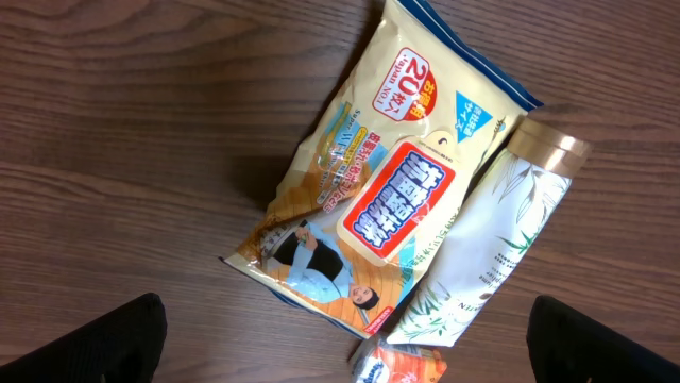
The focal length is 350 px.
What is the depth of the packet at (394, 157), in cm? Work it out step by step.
True span ~ 19.8 cm
Edge pixels: (298, 306), (467, 47)
Apparent span = sqrt((467 - 298)**2 + (306 - 47)**2) = 309 px
Distance from the camera = focal length * true span / apparent span = 350 * 19.8 / 309 = 22.4 cm
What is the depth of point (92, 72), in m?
0.219
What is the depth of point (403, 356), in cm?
29.8
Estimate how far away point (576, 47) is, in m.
0.243
